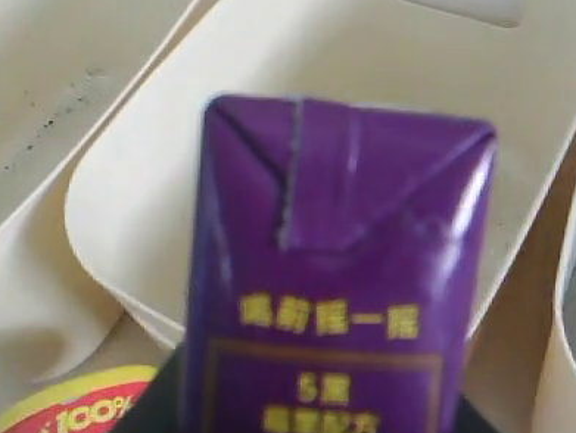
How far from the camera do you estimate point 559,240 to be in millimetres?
417

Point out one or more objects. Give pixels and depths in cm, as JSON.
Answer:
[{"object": "carton", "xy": [335, 321], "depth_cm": 7.2}]

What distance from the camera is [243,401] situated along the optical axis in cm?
7.4

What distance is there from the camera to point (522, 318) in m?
0.396

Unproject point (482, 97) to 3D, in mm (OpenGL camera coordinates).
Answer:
(116, 71, -430)

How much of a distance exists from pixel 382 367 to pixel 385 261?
11 mm

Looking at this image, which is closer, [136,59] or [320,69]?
[320,69]

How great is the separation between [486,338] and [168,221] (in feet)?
0.595

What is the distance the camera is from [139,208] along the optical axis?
35.0 centimetres

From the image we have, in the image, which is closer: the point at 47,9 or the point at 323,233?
the point at 323,233

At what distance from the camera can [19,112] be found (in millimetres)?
523

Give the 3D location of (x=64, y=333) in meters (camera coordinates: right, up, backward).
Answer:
(-0.116, -0.061, -0.383)

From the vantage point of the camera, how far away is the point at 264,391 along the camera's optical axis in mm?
74

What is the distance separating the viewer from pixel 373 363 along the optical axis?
2.86 inches

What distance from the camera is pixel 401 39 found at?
434mm

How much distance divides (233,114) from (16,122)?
1.615ft

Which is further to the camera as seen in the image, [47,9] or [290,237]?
[47,9]

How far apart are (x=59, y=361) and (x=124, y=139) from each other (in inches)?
5.72
